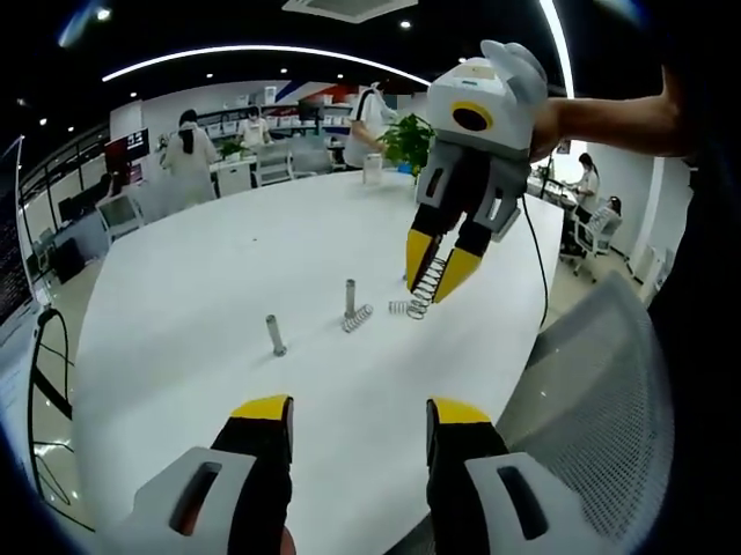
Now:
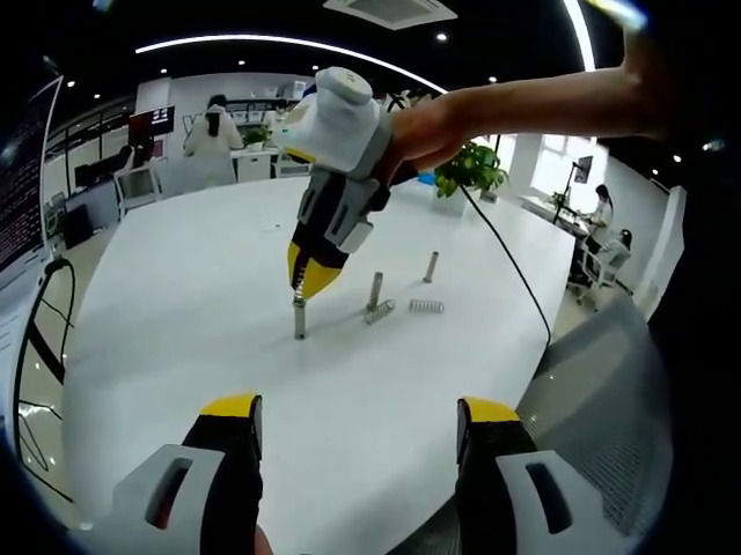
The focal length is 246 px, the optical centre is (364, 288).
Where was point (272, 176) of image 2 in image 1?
[253, 185]
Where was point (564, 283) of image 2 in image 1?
[556, 260]
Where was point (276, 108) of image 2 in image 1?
[248, 116]
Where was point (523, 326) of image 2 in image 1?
[512, 314]
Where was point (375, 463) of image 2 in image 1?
[359, 473]
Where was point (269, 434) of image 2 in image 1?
hidden
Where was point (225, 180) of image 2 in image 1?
[205, 197]
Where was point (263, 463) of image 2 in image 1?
hidden
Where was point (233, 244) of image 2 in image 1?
[213, 265]
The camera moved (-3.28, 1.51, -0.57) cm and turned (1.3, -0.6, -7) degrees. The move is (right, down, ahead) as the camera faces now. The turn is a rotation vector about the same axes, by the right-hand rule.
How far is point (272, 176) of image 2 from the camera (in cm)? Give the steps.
Same point in image 1: (253, 185)
Lens distortion: too large to triangulate
Depth ≈ 267.8 cm
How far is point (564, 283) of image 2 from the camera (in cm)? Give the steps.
Same point in image 1: (556, 260)
Lens distortion: too large to triangulate
Depth ≈ 54.5 cm
